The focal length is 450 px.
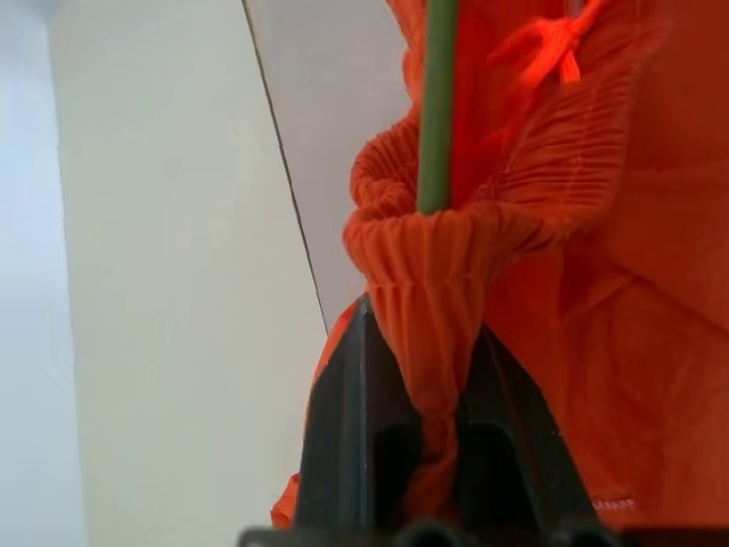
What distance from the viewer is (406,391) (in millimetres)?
61

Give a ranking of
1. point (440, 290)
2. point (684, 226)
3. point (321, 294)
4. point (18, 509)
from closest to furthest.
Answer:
point (440, 290) → point (684, 226) → point (321, 294) → point (18, 509)

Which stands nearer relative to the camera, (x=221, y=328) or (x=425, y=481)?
(x=425, y=481)

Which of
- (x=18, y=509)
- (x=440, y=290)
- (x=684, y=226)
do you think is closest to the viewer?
(x=440, y=290)

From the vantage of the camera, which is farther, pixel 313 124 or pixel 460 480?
pixel 313 124

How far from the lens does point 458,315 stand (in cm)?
6.1

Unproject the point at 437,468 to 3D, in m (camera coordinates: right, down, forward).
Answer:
(0.010, 0.027, 0.062)

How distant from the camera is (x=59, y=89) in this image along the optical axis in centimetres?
66.0

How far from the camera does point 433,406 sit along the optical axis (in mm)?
62

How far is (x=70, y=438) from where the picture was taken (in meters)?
0.471

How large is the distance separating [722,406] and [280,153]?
0.286 metres

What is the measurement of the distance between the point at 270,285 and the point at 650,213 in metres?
0.233

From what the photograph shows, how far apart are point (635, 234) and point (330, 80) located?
218mm

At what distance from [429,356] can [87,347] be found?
572 millimetres

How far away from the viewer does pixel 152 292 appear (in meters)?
0.430

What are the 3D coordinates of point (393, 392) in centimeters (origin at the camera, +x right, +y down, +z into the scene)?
(0.4, 1.6, 6.0)

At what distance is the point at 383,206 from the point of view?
6.9 cm

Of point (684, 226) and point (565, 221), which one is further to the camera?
point (684, 226)

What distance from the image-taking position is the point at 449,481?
62 millimetres

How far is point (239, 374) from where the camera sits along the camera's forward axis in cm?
33.3

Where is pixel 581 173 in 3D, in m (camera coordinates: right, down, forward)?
(0.046, -0.021, 0.094)

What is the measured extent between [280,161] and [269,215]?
0.040 metres
